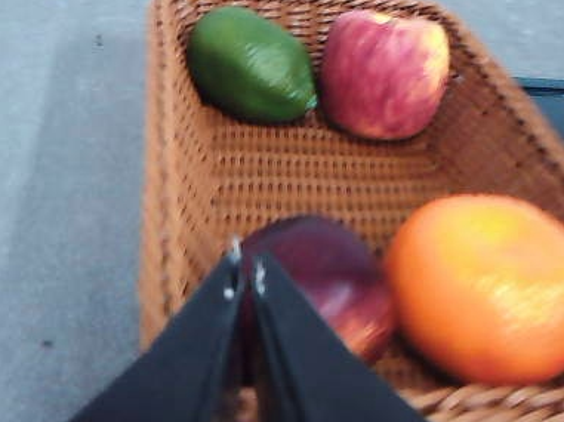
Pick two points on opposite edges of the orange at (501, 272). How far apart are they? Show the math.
Physical size ~ 7.3 cm
Endpoints: (440, 365), (543, 211)
Apparent size = sqrt((543 - 440)**2 + (365 - 211)**2) = 185 px
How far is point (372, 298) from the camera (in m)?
0.226
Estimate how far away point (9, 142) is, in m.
0.367
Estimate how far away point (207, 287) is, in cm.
11.0
